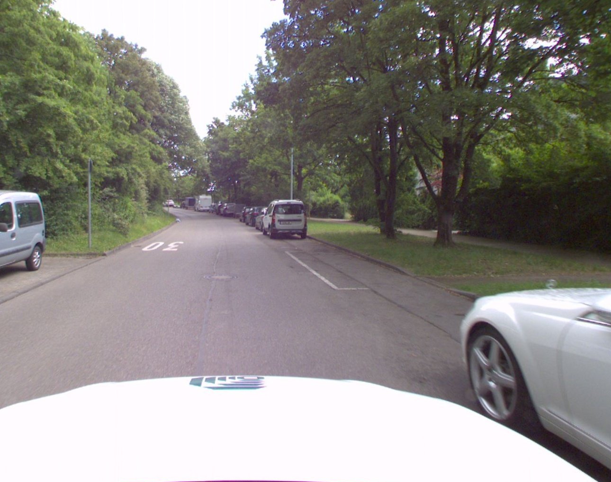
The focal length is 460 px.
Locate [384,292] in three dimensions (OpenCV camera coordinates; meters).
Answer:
(1.27, 0.85, 8.48)

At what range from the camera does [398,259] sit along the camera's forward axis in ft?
40.4

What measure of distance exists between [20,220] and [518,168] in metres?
15.8

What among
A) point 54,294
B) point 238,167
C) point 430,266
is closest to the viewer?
point 54,294

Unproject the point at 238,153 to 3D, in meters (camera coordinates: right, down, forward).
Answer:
(-8.10, -10.12, 52.48)

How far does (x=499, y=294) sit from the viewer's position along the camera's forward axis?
12.1 ft

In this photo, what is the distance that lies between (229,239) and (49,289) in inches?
525

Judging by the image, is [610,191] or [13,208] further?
[610,191]

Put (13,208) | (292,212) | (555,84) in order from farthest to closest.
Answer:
1. (292,212)
2. (555,84)
3. (13,208)

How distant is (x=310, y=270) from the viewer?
11.0m

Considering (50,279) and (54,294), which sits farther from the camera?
(50,279)

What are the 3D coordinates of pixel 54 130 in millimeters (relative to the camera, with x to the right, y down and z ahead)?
(-8323, -3575, 13714)

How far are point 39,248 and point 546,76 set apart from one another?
1522 cm

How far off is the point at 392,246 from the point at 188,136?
3997 centimetres

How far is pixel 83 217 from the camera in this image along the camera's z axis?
16.2m

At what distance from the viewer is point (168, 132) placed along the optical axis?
146 ft

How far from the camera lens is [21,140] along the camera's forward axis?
499 inches

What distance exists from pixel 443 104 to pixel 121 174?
14.2 metres

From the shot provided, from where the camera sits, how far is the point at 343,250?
15941mm

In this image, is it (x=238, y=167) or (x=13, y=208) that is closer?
(x=13, y=208)

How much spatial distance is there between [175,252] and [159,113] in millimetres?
34644

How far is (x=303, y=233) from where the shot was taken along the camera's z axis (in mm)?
21765

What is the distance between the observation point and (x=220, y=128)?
210ft
